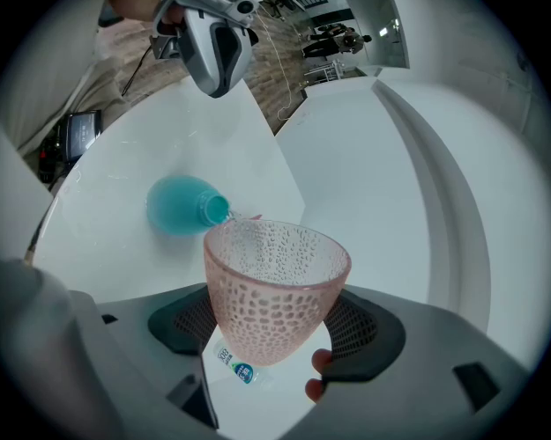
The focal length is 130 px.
Checking point column 353, row 191 against point column 178, row 126, the one with less depth is point column 178, row 126.
Point column 370, row 165 sits sixty-six centimetres from the camera.
In the depth comparison of point column 224, row 325 and point column 270, row 107, the closer one is point column 224, row 325.
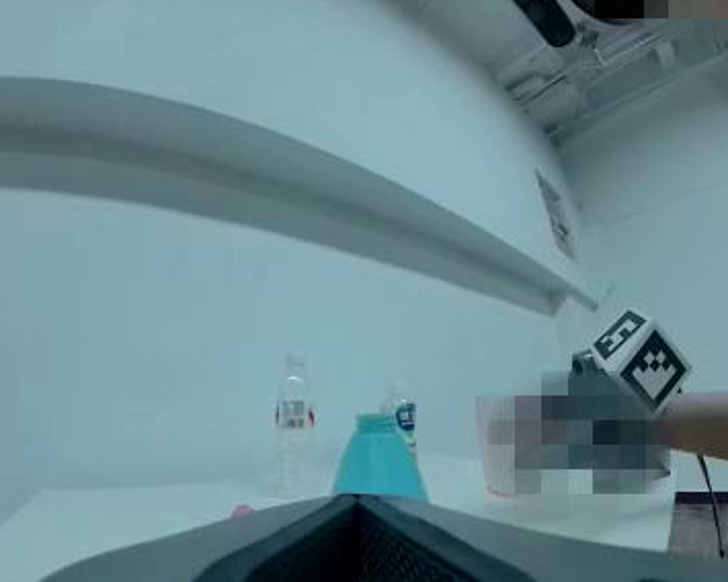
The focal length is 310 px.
Checking point column 343, row 349 against point column 368, row 220, the one with less depth is point column 343, row 349.
Point column 519, row 128 sits one hundred ninety-two centimetres from the camera.
In the depth comparison of point column 396, row 267 and point column 534, row 357, the closer one is point column 396, row 267.
